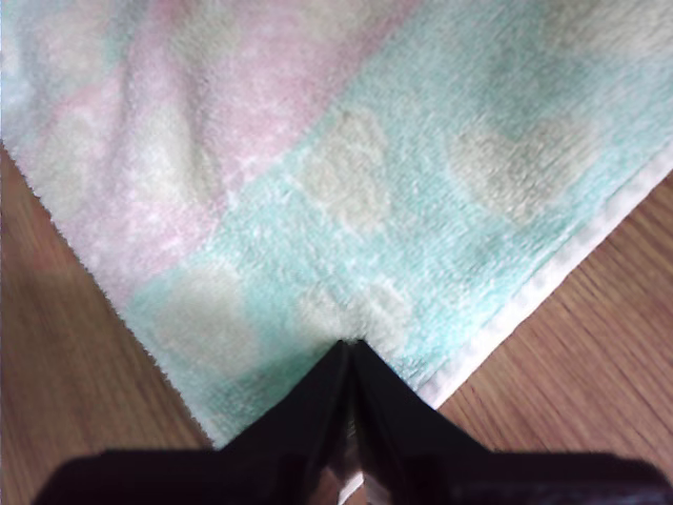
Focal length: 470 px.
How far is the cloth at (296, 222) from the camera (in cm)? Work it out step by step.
True size ≈ 17.8 cm
Edge pixels: (55, 222), (617, 222)
Apparent size = 617 - 55 = 562 px
Depth = focal length · true size / apparent size = 470 · 17.8 / 562 = 14.9 cm
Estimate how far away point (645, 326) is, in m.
0.117
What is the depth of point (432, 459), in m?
0.057
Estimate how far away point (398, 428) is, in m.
0.084
